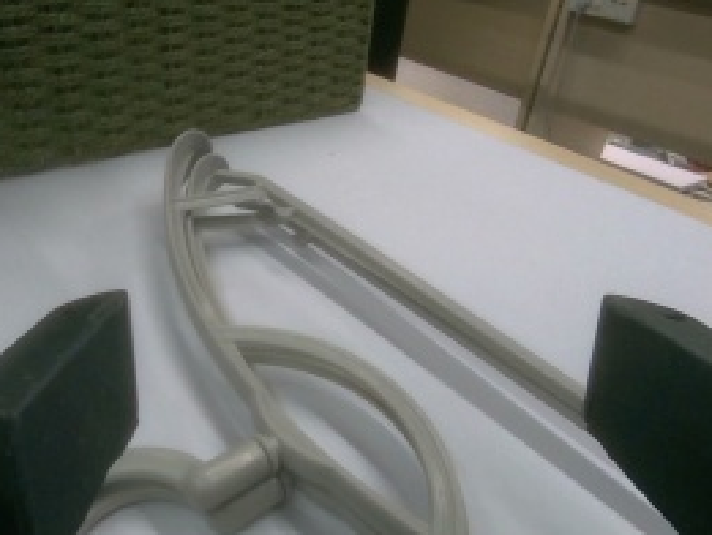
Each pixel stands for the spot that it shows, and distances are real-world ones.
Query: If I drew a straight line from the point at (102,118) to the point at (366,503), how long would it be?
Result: about 31.6 cm
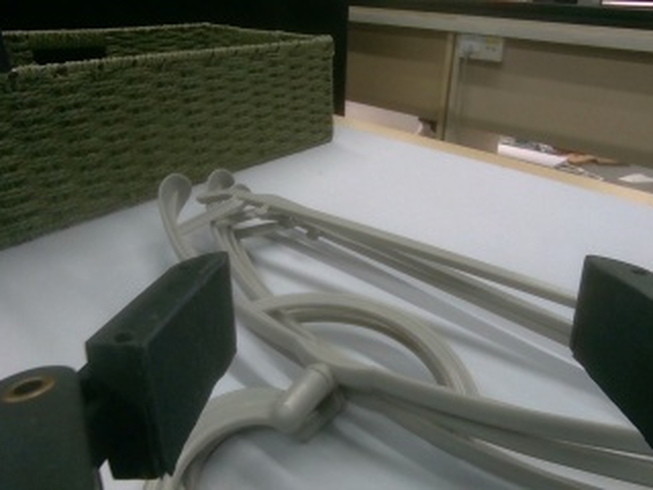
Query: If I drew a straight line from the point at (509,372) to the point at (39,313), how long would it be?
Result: about 27.6 cm
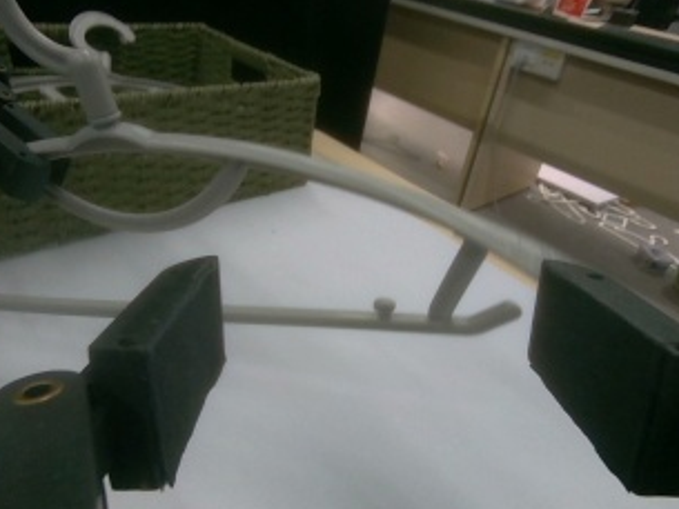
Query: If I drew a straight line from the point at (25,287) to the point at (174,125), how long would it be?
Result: about 17.4 cm
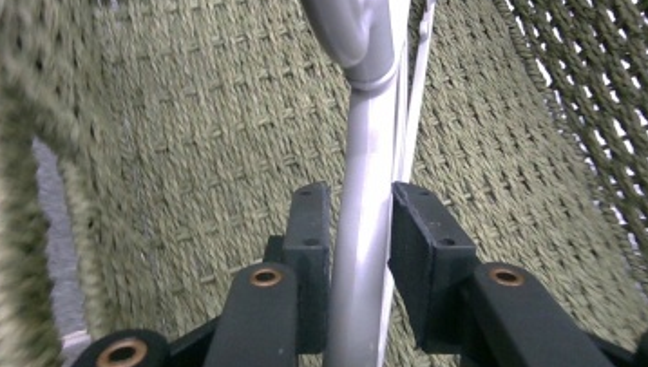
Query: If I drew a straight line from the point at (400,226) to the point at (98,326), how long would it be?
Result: about 8.9 cm
